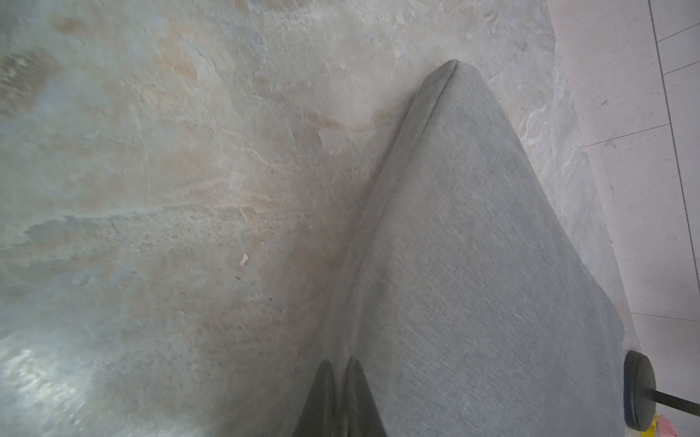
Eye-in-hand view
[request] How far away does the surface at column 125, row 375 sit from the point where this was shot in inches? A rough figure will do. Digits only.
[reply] 4
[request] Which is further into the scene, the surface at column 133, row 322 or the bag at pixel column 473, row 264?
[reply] bag at pixel column 473, row 264
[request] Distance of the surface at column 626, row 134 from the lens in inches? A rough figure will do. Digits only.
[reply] 13
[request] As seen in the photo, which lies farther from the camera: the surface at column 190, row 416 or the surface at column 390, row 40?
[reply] surface at column 390, row 40
